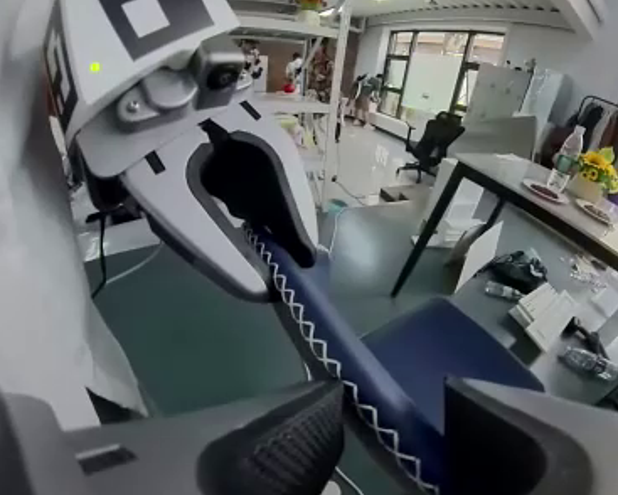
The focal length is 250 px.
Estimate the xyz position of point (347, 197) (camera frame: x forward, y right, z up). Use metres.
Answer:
(2.747, 0.409, 0.549)

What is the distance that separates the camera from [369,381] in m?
0.103

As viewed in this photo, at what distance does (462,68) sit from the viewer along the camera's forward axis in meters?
3.518

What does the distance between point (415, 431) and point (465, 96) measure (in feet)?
17.425

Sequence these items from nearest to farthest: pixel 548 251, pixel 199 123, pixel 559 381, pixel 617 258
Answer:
pixel 199 123 → pixel 617 258 → pixel 559 381 → pixel 548 251

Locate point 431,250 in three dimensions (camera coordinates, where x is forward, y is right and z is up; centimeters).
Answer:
(151.7, 79.6, -1.4)

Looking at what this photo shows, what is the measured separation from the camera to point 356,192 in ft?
9.340

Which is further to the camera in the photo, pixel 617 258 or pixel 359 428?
pixel 617 258

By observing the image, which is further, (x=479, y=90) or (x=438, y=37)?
(x=438, y=37)

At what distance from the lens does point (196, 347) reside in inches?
42.43

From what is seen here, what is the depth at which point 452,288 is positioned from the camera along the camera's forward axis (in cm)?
123.0

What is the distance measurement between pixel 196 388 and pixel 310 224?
3.457 feet

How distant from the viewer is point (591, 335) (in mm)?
783

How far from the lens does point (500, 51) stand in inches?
101.75

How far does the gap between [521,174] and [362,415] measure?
3.114 ft

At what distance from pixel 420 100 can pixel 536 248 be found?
4.386 m

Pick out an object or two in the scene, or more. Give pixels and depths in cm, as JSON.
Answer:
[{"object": "backrest", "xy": [354, 354], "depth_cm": 11.2}]

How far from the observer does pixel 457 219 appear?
148.3 centimetres
